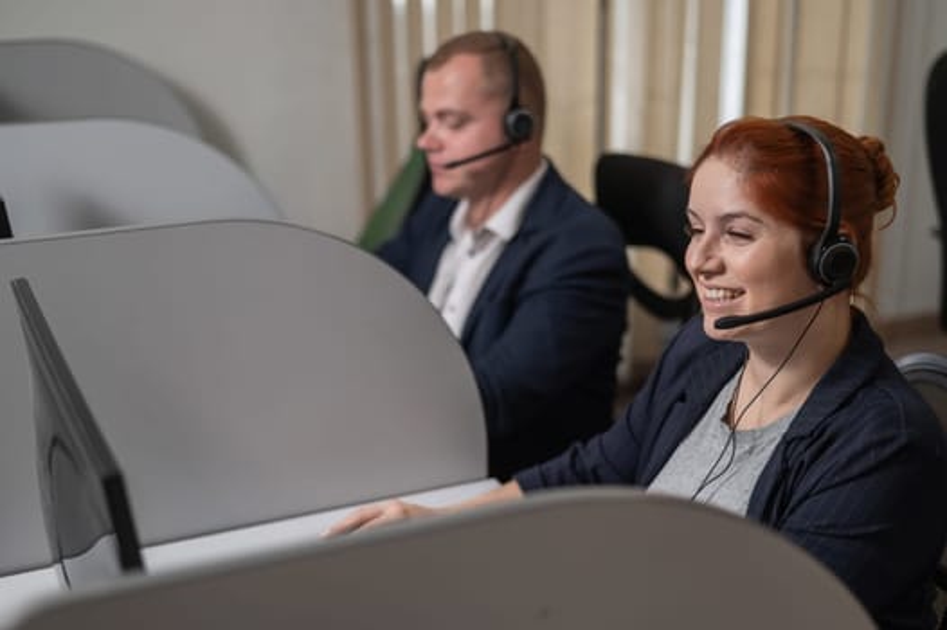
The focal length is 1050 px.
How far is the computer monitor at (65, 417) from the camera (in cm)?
72.5
